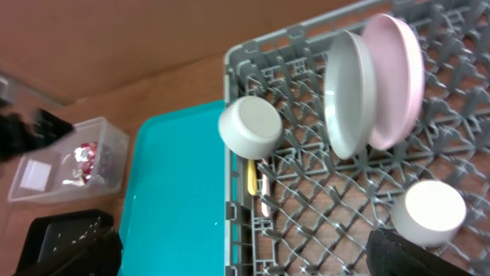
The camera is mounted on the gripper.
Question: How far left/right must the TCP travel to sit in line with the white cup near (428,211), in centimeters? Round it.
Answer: Right 21cm.

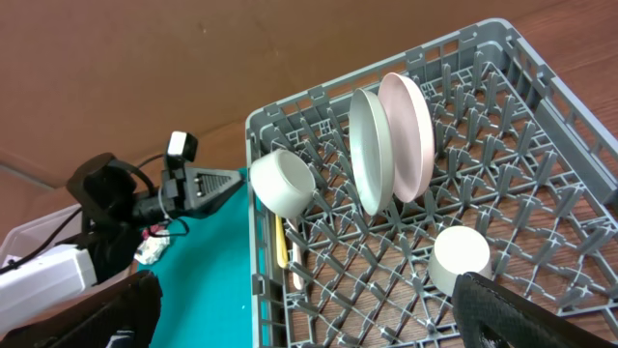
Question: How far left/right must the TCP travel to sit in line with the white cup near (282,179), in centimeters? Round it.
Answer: Left 4cm.

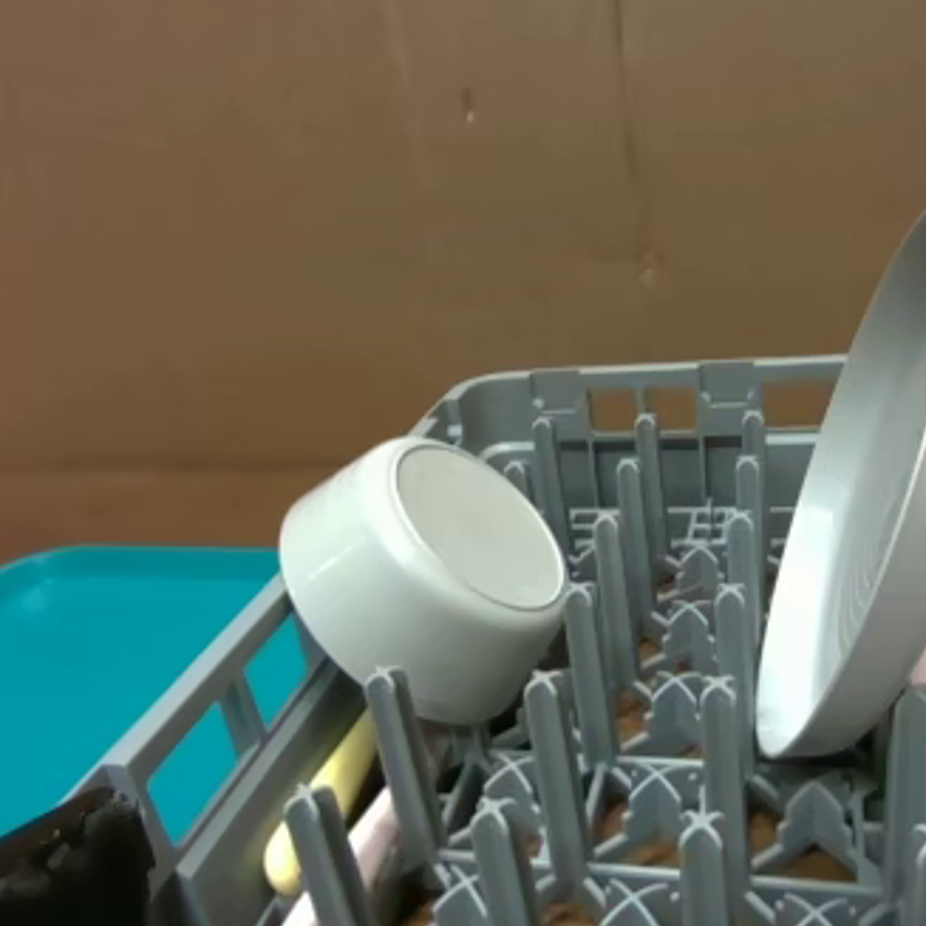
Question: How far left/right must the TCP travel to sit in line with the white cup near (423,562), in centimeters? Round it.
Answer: Left 5cm.

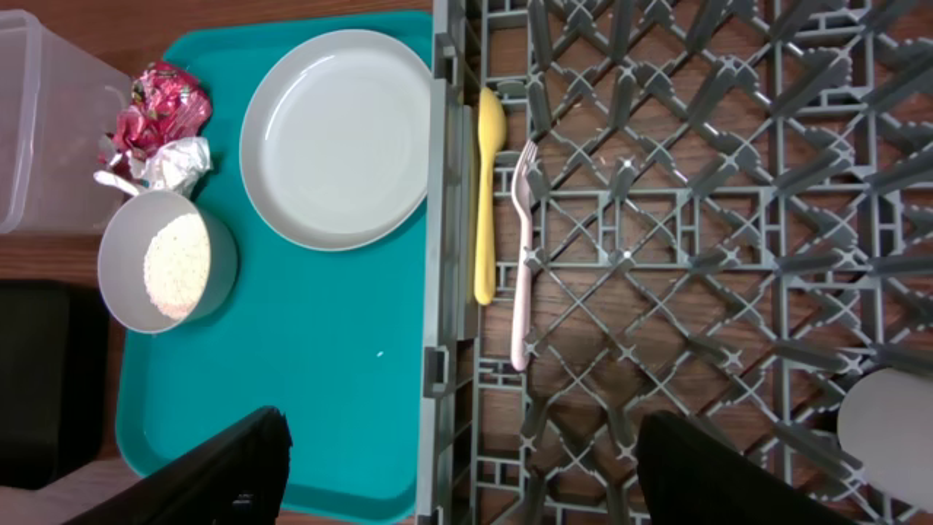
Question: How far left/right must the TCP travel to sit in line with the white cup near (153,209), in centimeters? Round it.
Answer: Left 28cm.

